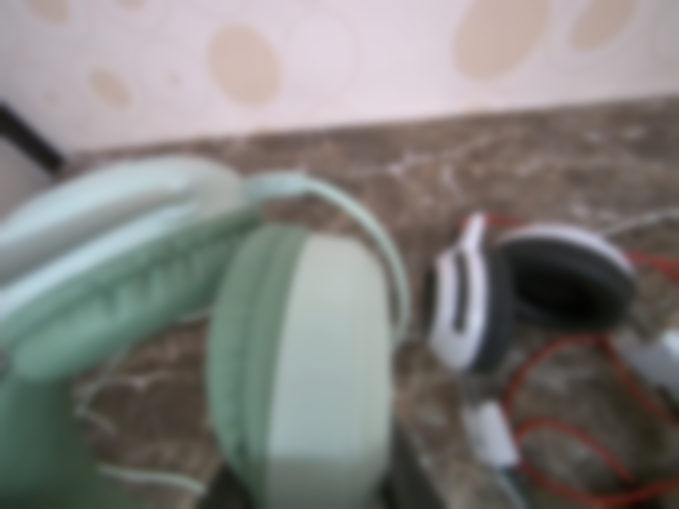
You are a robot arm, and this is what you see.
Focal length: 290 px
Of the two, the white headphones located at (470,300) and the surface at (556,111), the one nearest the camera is the white headphones located at (470,300).
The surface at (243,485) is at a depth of 0.06 meters.
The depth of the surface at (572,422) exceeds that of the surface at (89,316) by 0.17 meters.
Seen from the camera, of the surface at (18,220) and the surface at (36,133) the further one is the surface at (36,133).
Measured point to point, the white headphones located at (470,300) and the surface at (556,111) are 0.37 meters apart.
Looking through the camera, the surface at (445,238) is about 0.35 meters away.
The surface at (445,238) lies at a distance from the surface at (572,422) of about 0.19 meters.
